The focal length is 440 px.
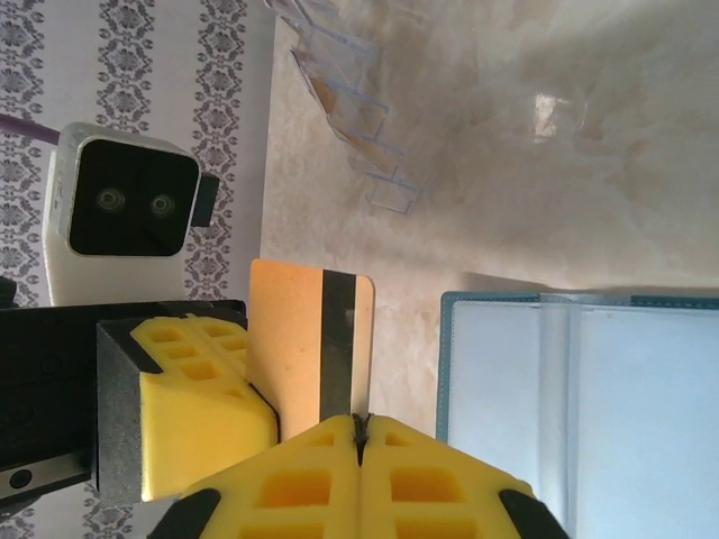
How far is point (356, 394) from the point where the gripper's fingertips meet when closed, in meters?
0.010

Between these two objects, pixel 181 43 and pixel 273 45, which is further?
pixel 273 45

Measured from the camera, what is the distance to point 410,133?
307 millimetres

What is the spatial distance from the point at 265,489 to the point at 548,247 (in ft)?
0.559

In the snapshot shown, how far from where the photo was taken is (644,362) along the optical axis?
0.149 m

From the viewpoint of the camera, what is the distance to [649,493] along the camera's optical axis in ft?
0.477

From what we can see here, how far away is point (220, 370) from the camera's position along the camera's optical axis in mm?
130

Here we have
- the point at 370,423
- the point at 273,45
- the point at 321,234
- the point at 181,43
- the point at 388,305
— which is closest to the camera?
the point at 370,423

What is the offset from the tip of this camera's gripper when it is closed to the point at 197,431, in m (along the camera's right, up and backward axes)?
(-0.043, -0.006, -0.022)

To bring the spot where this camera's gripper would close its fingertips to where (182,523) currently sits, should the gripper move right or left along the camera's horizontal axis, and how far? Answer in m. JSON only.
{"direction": "left", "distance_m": 0.023}

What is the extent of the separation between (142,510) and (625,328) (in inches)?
31.05

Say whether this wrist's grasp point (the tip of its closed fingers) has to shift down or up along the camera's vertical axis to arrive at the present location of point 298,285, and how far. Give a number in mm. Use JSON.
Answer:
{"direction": "up", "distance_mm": 32}

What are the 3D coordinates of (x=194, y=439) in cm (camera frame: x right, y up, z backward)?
(-4.3, -4.3, -11.6)

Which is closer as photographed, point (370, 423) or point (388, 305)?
point (370, 423)

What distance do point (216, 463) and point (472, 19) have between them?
0.850ft

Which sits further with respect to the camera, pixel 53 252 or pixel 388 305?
pixel 388 305

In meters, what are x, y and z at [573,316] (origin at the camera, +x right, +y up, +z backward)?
(0.086, -0.017, -0.176)

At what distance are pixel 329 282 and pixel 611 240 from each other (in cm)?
12.8

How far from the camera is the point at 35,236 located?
2.034ft

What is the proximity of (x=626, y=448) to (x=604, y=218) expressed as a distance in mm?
86

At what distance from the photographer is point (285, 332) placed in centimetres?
11.3

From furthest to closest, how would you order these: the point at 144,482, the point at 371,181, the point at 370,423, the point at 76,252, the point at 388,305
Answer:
the point at 371,181 → the point at 388,305 → the point at 76,252 → the point at 144,482 → the point at 370,423

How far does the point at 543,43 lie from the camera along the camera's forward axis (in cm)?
20.5

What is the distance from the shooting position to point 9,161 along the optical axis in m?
0.597

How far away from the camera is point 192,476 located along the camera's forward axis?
11.6 centimetres

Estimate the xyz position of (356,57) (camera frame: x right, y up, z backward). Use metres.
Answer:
(-0.003, 0.193, -0.392)

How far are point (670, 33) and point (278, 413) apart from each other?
0.183 metres
